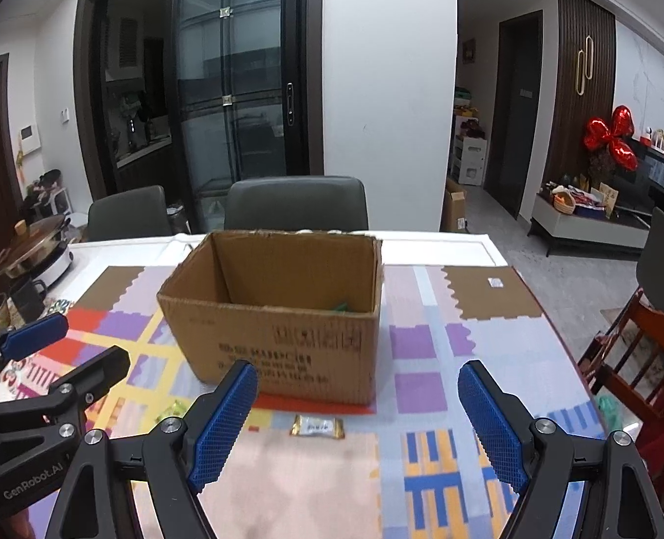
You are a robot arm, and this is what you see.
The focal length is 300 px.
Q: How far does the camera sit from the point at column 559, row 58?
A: 137.9 cm
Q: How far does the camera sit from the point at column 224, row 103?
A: 132.9 cm
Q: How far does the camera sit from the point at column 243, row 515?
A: 22.2 cm
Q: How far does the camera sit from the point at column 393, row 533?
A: 20.3 cm
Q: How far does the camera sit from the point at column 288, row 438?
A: 30.4 cm
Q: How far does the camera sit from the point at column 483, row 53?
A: 263.3 cm
